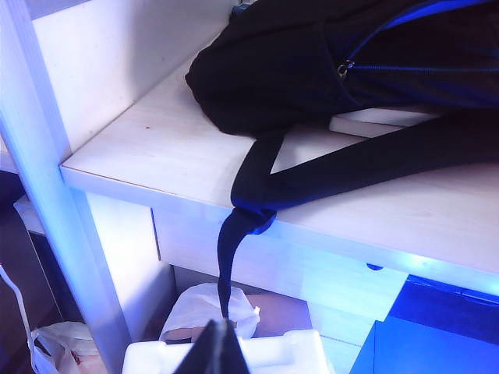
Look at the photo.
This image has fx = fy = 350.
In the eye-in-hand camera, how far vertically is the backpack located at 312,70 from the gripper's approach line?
up 1.7 centimeters
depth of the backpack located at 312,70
31.8 centimeters
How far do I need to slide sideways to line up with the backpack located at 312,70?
right 5.7 centimeters
